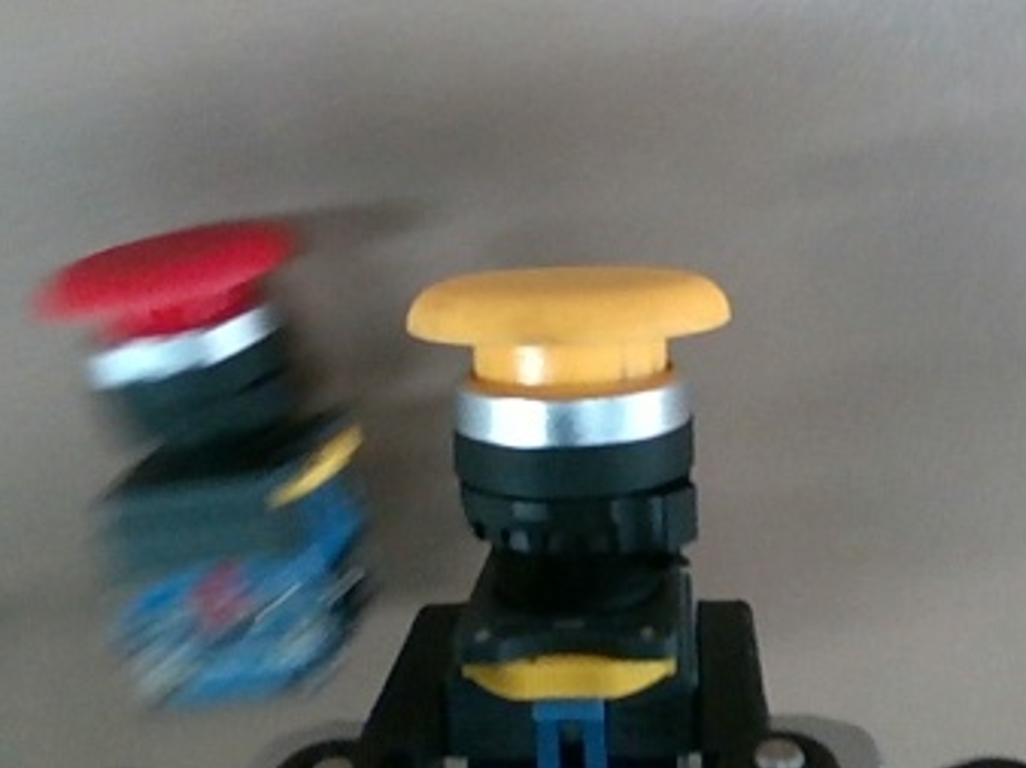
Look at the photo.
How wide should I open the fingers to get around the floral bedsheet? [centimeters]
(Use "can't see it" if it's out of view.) can't see it
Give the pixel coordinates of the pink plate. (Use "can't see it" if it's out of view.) can't see it
